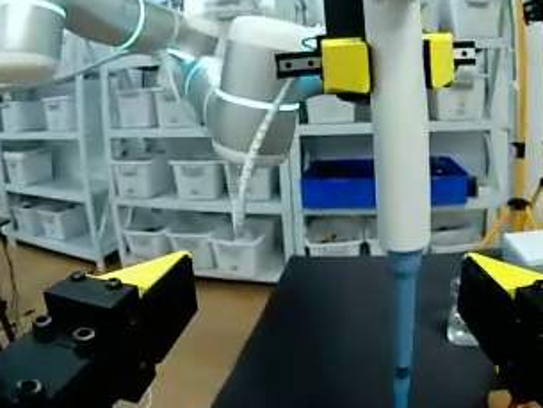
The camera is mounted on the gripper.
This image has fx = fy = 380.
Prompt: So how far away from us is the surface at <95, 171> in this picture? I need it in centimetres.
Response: 278.9

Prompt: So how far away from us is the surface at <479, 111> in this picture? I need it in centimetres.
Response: 163.0

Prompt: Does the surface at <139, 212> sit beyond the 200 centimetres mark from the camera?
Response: Yes

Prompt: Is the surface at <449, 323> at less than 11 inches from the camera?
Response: No

